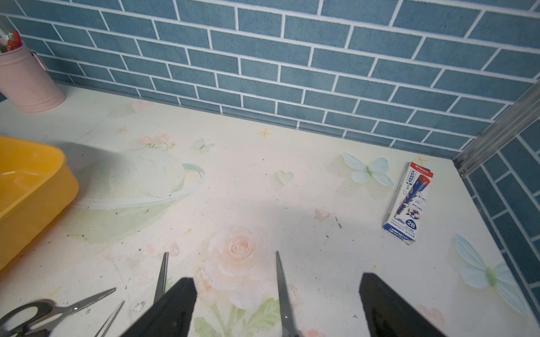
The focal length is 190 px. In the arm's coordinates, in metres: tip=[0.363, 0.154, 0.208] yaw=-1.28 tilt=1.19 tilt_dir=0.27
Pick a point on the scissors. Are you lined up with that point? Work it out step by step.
Scissors: at (285, 310)
Where the gripper would land if lowered straight down: (263, 326)
Error right in the image ≈ 0.030 m
Error up in the image ≈ 0.016 m
Image right, in the arm's axes = (cos(yaw), sin(yaw)) = (cos(-1.28), sin(-1.28)) = (0.287, -0.958)
Image up, in the arm's axes = (-sin(yaw), cos(yaw)) = (0.958, 0.287)
Move = error right * image right + error up * image up = 0.030 * (0.287, -0.958) + 0.016 * (0.958, 0.287) = (0.024, -0.024) m
Goal = tip + move = (0.363, 0.154) + (0.024, -0.024) = (0.387, 0.130) m
Length of the move = sqrt(0.024^2 + (-0.024)^2) = 0.034 m
Lined up (within 0.02 m)? 0.034 >= 0.02, so no
